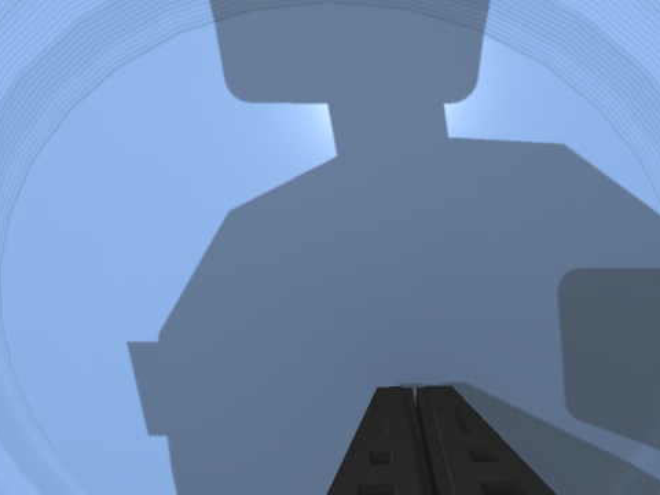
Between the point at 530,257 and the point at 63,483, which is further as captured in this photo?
the point at 63,483

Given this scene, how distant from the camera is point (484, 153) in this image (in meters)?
0.074

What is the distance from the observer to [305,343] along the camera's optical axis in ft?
0.293

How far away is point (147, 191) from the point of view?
8.0cm

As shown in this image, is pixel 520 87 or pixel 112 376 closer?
pixel 520 87

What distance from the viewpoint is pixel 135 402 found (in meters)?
0.097

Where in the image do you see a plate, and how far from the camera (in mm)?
(352, 239), 81 mm

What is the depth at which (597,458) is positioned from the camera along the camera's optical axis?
94 mm

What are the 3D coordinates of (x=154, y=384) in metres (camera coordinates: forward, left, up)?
(0.095, 0.034, -0.027)

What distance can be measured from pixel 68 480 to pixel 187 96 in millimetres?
87

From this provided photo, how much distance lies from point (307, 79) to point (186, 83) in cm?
1.9

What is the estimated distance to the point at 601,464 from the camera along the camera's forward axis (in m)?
0.095

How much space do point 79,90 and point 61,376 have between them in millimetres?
56

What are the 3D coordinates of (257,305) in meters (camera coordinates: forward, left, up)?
(0.087, 0.013, -0.011)

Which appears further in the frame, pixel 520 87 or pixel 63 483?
pixel 63 483

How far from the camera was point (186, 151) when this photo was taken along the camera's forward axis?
7.7 centimetres

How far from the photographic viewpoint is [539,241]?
0.078m

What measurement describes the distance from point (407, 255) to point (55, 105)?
2.39 inches
